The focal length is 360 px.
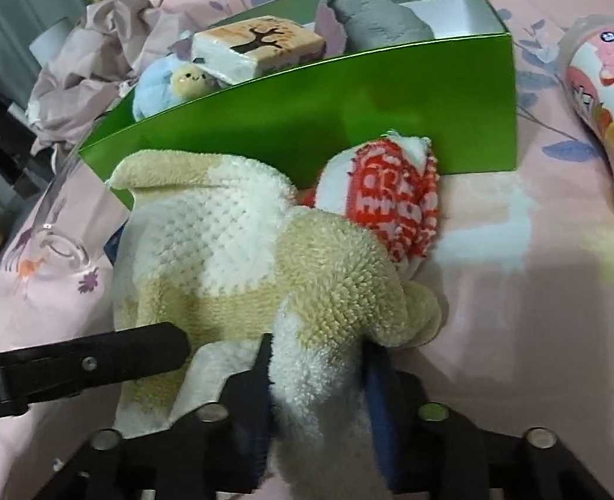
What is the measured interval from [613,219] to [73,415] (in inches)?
11.10

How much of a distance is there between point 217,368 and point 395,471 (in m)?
0.07

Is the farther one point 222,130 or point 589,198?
point 222,130

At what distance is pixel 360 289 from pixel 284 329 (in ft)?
0.08

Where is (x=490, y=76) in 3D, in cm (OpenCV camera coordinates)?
(7.1, -6.8, 11.8)

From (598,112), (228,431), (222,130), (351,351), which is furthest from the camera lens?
(222,130)

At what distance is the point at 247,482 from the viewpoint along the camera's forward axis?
6.2 cm

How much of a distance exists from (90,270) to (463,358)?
0.25 metres

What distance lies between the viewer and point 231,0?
431 mm

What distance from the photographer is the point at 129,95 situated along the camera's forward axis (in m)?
0.25

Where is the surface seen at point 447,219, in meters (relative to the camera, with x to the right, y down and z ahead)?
(0.060, -0.013, 0.149)

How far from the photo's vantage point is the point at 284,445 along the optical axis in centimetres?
8.7

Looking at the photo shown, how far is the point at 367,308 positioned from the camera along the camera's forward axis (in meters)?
0.10

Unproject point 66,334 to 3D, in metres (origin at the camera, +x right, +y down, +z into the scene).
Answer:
(-0.163, 0.056, 0.202)

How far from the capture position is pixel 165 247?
0.509ft

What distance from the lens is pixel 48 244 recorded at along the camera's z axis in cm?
22.3

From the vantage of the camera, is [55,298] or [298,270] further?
[55,298]

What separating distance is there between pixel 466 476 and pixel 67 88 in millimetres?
629

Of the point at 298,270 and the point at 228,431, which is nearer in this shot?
the point at 228,431

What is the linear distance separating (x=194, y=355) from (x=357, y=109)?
0.406 ft

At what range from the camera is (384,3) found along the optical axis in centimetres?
19.6

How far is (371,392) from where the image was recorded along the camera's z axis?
8.7 centimetres

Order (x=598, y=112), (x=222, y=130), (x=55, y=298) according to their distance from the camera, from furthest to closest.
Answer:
(x=55, y=298) → (x=222, y=130) → (x=598, y=112)
